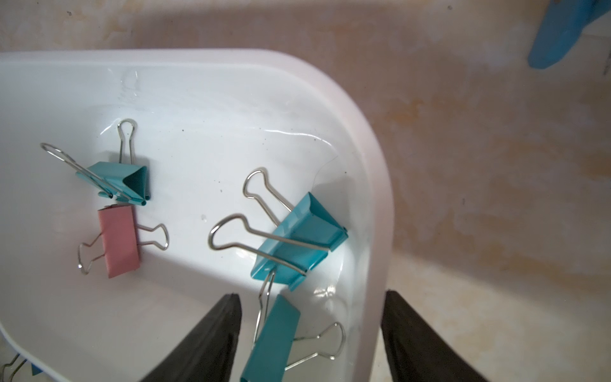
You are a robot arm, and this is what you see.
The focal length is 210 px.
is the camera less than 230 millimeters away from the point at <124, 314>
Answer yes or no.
Yes

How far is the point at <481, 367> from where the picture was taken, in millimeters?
About 121 millimeters

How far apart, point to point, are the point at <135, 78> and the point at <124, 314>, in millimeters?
About 155 millimeters

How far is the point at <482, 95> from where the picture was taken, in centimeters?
About 11.1 centimeters

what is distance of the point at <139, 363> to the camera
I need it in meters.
About 0.133 meters

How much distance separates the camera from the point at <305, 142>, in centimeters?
About 13.2 centimeters

